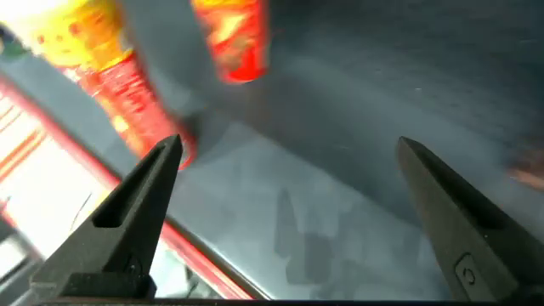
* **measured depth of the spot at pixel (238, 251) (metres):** 0.284
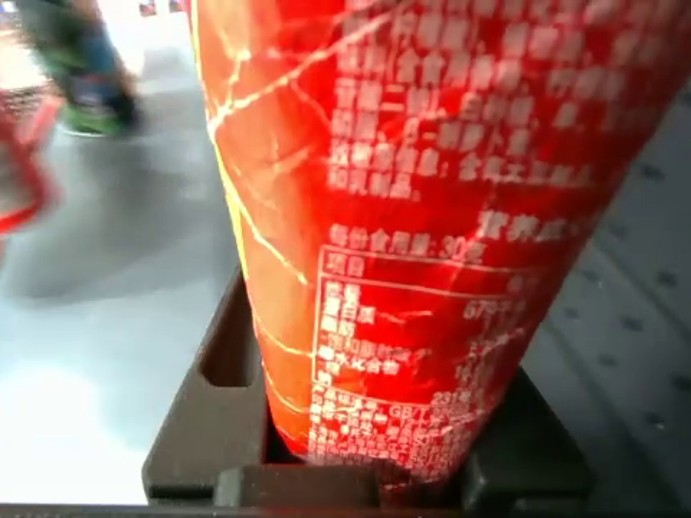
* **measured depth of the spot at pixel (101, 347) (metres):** 0.238
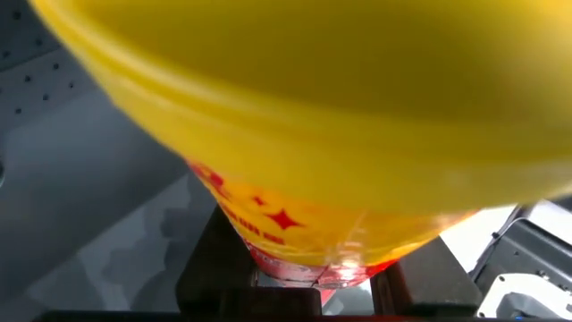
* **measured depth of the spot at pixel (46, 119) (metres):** 0.273
